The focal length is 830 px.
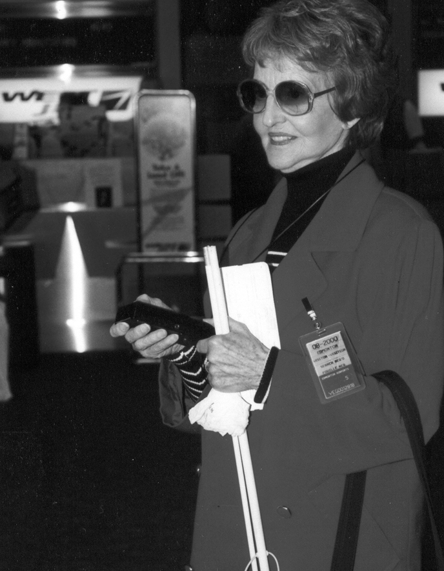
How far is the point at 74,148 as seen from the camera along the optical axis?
638 cm

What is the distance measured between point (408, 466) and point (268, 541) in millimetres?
279

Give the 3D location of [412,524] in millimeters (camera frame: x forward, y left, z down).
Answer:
(1358, -313, 393)

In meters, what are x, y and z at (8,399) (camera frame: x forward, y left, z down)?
(3.72, 0.96, 0.51)

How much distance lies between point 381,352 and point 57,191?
4.85m

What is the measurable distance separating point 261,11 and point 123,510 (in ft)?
7.17

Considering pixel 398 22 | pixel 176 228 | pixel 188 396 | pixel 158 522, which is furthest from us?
pixel 176 228

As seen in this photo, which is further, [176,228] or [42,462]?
[176,228]

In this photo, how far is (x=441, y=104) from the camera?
270cm

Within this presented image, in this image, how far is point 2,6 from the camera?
204 inches

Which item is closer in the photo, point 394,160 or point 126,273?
point 394,160

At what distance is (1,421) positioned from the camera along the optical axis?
3478 mm

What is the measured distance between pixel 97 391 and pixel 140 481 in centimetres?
104

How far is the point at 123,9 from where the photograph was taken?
3628 mm

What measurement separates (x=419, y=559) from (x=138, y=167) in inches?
170

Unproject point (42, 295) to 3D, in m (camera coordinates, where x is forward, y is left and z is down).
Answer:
(5.56, 1.21, 0.07)

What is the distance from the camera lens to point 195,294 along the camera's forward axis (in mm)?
5650

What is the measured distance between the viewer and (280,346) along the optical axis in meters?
1.39

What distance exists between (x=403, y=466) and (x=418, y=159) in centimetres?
148

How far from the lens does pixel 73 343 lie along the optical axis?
16.6 feet

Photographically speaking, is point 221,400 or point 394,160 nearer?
point 221,400

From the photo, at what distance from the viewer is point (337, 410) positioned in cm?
127

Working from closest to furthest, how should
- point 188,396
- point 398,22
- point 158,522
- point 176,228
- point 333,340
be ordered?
point 333,340 → point 188,396 → point 398,22 → point 158,522 → point 176,228
